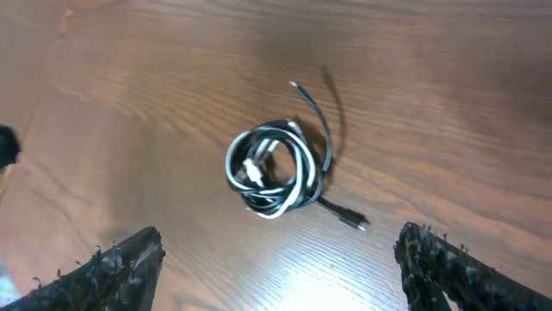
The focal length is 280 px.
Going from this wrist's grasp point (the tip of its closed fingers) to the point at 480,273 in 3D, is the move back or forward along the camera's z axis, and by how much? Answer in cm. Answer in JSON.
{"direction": "back", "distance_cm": 2.7}

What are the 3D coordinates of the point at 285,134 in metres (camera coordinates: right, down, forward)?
(0.014, -0.022, 0.310)

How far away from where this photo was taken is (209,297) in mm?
355

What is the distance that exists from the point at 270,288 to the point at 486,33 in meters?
0.335

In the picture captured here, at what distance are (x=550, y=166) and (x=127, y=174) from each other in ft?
1.793

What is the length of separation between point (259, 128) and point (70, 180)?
49.2 centimetres

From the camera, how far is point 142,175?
0.466 m

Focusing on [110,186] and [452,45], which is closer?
[452,45]

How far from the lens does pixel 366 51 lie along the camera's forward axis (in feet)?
1.015

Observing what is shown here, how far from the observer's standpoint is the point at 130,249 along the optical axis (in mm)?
86

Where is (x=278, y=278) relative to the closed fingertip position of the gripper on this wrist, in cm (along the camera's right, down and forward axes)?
(0.5, 10.4, 21.8)

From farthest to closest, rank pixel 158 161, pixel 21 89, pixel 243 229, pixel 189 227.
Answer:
pixel 21 89 → pixel 158 161 → pixel 189 227 → pixel 243 229

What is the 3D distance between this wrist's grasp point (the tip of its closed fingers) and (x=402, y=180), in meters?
0.212

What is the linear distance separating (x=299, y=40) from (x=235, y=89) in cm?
11.0

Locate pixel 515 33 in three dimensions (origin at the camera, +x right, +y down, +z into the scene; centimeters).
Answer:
(21.2, -10.6, 24.4)

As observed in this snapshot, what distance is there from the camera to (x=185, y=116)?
0.440m

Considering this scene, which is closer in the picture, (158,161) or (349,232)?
(349,232)

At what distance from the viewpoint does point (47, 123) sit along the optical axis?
27.49 inches

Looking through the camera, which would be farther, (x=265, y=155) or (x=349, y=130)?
(x=265, y=155)

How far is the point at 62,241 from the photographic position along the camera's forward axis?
55.9 cm

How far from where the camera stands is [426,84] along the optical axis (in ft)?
0.893

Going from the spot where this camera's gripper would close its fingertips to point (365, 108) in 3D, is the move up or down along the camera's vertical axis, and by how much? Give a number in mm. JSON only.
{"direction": "up", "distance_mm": 84}

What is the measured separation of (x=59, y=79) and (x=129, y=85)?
325mm

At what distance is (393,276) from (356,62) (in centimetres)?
22.3

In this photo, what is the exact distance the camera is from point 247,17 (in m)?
0.413

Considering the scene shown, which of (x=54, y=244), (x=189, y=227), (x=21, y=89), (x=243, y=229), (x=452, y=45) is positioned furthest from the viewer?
(x=21, y=89)

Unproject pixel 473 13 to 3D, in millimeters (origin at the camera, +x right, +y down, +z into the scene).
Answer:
(189, -133, 263)
